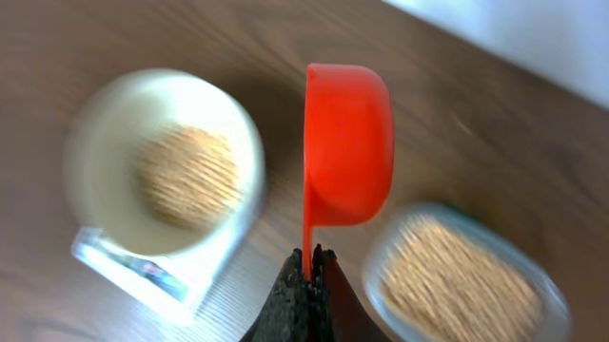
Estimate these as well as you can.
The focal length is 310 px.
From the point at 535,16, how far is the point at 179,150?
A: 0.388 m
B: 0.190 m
A
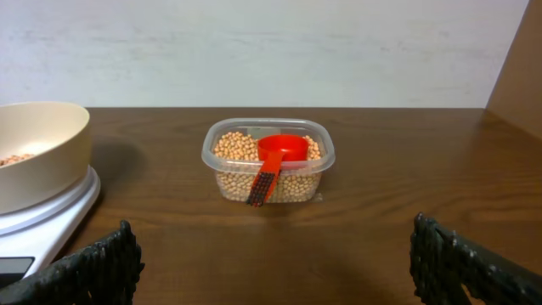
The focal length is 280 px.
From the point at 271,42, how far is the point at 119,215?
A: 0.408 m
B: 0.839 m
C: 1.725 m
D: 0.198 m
A
